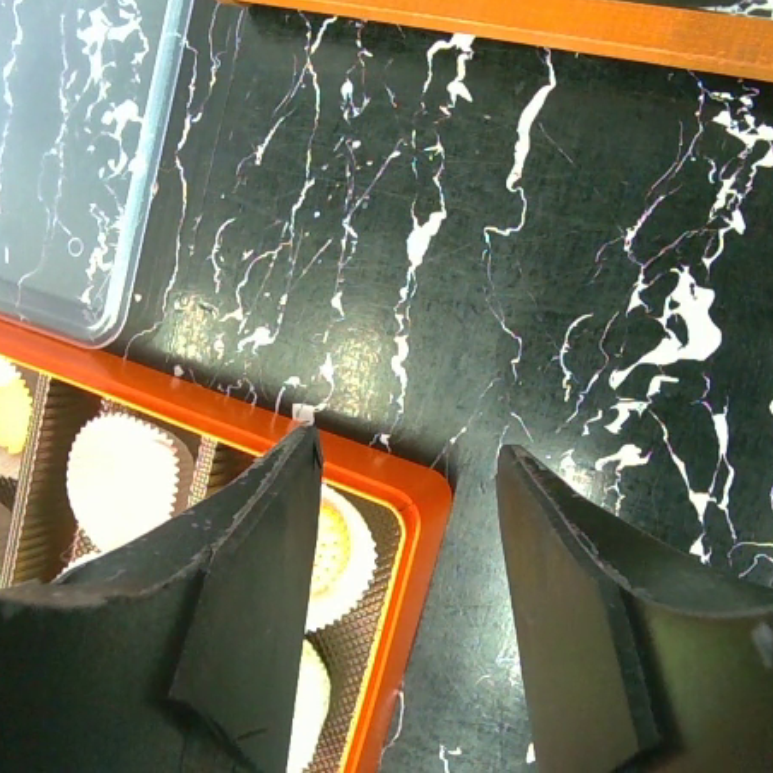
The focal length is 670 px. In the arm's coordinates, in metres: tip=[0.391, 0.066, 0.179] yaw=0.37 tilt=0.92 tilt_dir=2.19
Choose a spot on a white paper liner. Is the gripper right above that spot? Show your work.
White paper liner: at (130, 469)
Going straight down, the gripper lands at: (521, 414)
Error right in the image ≈ -0.192 m
Error up in the image ≈ -0.027 m
Image right, in the arm's axes = (cos(yaw), sin(yaw)) = (cos(0.37), sin(0.37)) = (0.932, 0.362)
Image up, in the arm's axes = (-sin(yaw), cos(yaw)) = (-0.362, 0.932)
Move = error right · image right + error up · image up = -0.192 · (0.932, 0.362) + (-0.027) · (-0.362, 0.932) = (-0.169, -0.095) m
Target = tip + move = (0.391, 0.066) + (-0.169, -0.095) = (0.222, -0.029) m
Length of the move = √((-0.169)² + (-0.095)²) = 0.194 m
Lined up (within 0.02 m)? 0.194 ≥ 0.02, so no
